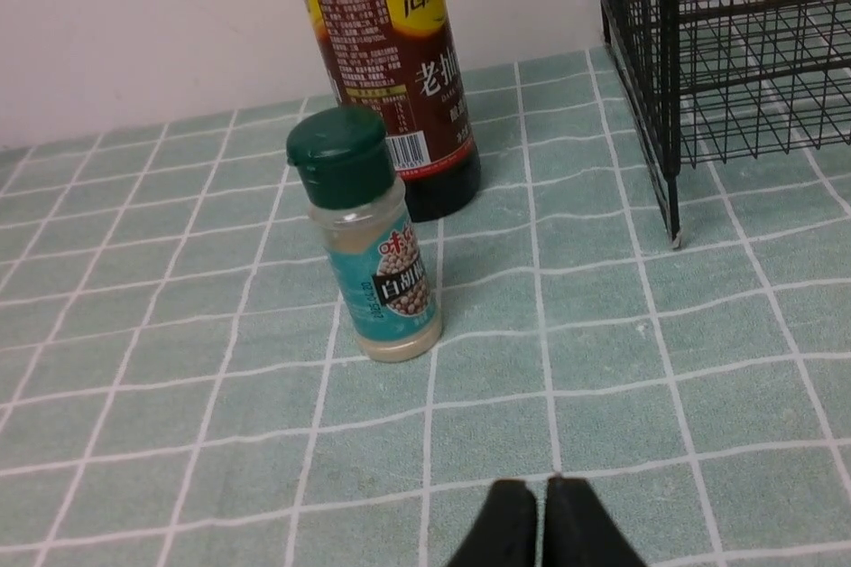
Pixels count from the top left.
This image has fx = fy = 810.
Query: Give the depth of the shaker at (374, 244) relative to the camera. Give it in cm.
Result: 31.0 centimetres
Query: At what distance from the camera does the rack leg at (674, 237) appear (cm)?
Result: 37.8 centimetres
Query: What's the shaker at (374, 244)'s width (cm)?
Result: 3.5 centimetres
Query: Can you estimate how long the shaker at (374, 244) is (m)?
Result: 0.106 metres
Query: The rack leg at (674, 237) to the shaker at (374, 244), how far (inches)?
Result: 5.7 inches
